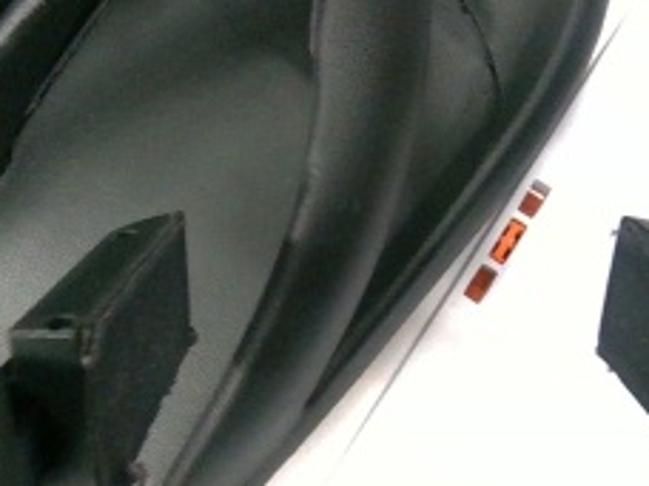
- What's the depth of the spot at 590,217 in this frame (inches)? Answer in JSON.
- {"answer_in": 12.8}
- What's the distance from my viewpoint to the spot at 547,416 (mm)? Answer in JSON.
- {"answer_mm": 320}
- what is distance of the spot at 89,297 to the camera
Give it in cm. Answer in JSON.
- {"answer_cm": 7.5}
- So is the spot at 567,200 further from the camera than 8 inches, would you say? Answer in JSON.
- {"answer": true}
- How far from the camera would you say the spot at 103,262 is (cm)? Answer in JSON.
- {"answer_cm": 8.5}
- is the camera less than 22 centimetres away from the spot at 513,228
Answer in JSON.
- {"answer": false}
